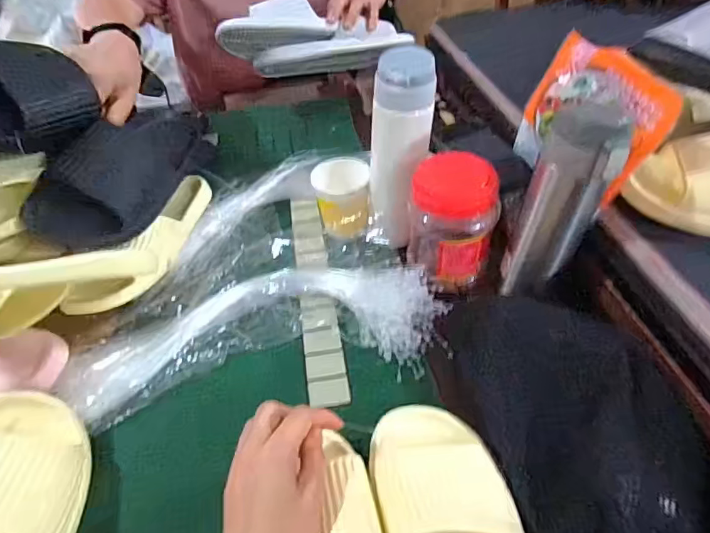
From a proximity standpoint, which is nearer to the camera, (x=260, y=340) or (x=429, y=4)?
(x=260, y=340)

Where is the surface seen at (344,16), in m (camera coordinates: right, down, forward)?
(-0.018, -0.397, 0.775)

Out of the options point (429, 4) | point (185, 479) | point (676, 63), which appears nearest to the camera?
point (185, 479)

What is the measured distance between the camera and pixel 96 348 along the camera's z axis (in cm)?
50.4

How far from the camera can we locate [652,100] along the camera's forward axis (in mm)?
422

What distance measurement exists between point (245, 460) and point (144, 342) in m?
0.220

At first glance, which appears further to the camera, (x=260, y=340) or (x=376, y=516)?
(x=260, y=340)

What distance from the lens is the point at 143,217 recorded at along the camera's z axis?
0.559 metres

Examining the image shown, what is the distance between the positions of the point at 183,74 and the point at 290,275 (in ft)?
2.062

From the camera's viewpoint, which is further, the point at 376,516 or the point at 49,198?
the point at 49,198

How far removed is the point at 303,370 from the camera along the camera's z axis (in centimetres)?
50.6

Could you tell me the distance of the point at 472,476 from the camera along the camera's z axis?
39.0 cm

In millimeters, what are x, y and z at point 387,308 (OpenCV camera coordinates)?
(33, 43, 509)

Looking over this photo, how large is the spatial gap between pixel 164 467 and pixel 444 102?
0.696 m

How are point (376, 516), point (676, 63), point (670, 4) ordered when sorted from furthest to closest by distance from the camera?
point (670, 4), point (676, 63), point (376, 516)

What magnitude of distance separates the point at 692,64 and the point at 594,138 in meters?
0.202

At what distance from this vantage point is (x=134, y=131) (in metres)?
0.568

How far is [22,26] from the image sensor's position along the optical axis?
1.994 m

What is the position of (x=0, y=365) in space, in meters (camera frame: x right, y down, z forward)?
(-0.344, 0.096, 0.487)

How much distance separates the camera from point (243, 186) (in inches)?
27.73

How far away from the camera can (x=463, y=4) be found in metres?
1.884

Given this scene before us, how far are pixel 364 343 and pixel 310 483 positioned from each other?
0.563 feet

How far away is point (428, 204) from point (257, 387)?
0.827 feet
